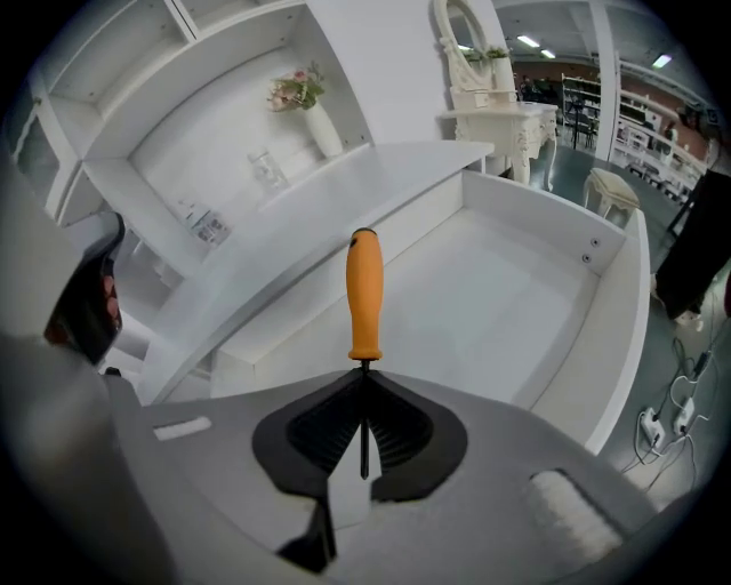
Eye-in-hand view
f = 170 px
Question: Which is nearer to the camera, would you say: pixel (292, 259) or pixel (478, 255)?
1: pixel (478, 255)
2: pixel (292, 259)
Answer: 2: pixel (292, 259)

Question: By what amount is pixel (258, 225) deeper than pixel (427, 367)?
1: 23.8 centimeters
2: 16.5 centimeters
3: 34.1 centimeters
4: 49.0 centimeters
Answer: 2: 16.5 centimeters

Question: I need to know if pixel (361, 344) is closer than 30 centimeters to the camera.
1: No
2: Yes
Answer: 2: Yes

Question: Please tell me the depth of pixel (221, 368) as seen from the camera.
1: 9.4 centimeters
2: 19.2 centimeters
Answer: 2: 19.2 centimeters

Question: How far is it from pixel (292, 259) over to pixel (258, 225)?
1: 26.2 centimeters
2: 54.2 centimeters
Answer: 1: 26.2 centimeters

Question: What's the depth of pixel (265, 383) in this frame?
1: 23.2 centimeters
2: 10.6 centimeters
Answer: 1: 23.2 centimeters

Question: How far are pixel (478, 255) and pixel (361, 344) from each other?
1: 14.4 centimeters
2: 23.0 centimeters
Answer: 2: 23.0 centimeters

